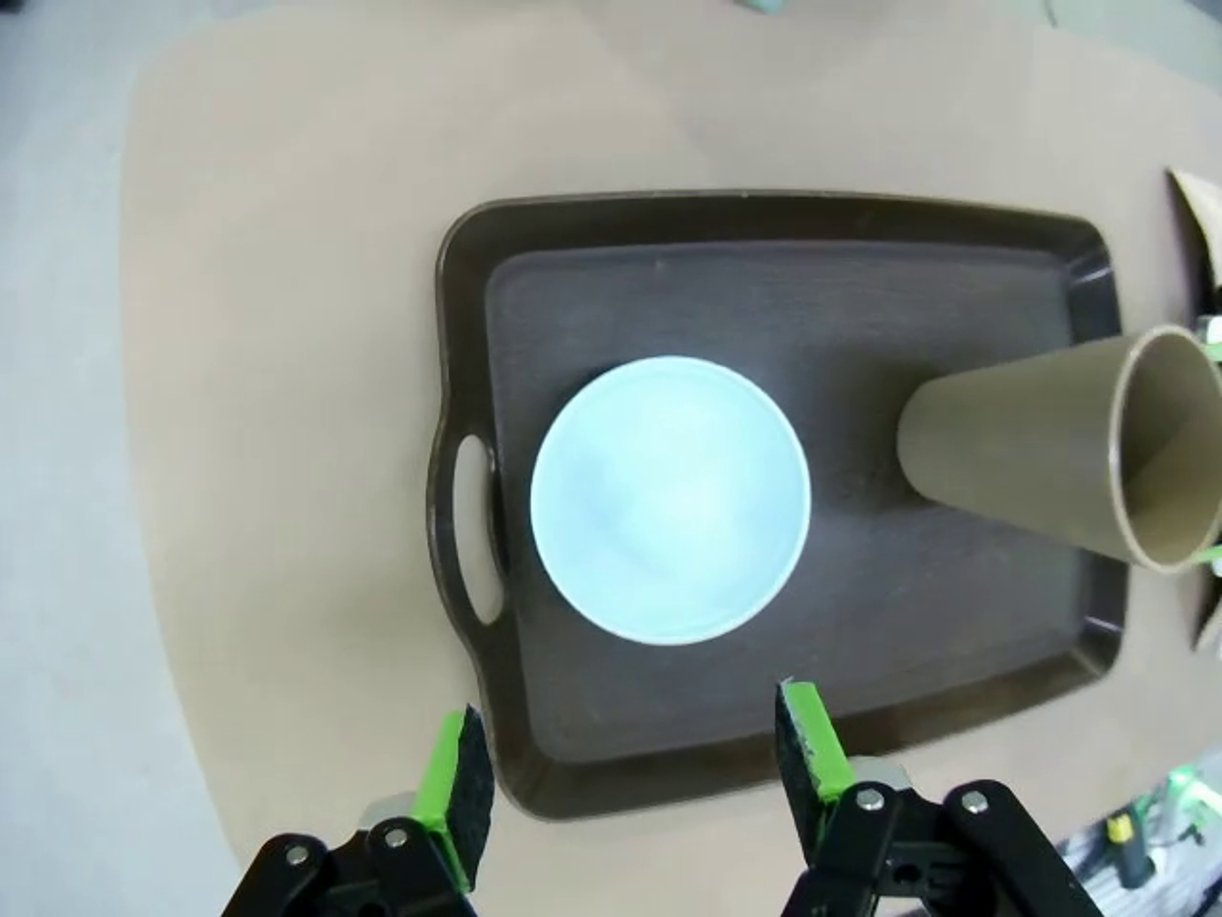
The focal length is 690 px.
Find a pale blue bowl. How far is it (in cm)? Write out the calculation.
Pixel: (671, 501)
Edges: (670, 356), (670, 644)
Size in pixels = 644 - 356 = 288 px
True size: about 11.6 cm
Depth = focal length * true size / size in pixels = 690 * 11.6 / 288 = 27.8 cm
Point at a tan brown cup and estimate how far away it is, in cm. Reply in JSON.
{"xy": [1043, 459], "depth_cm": 21.5}
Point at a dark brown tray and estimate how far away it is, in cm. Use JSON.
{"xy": [632, 287], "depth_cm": 32.0}
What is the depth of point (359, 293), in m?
0.306
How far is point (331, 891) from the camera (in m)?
0.085
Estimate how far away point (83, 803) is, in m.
0.386
